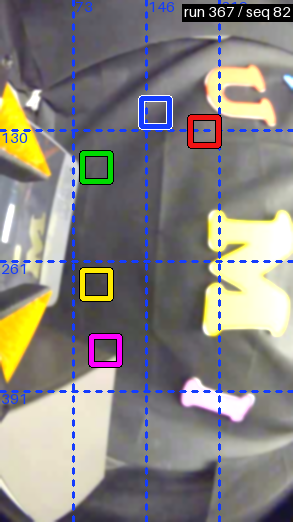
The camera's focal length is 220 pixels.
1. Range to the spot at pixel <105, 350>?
The photo places the spot at pixel <105, 350> at a depth of 733 mm.
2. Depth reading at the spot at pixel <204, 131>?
The spot at pixel <204, 131> lies at roughly 629 mm from the camera.
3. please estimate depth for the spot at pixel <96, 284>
The distance from the camera to the spot at pixel <96, 284> comes out to 753 mm.
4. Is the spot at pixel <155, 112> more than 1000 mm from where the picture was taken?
No
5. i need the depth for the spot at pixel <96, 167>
The estimated depth of the spot at pixel <96, 167> from the camera is 770 mm.
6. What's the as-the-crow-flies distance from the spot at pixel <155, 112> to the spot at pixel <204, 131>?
The spot at pixel <155, 112> and the spot at pixel <204, 131> are 231 mm apart.
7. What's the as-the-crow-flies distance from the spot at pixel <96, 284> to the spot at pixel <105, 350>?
The Euclidean distance from the spot at pixel <96, 284> to the spot at pixel <105, 350> measures 243 mm.
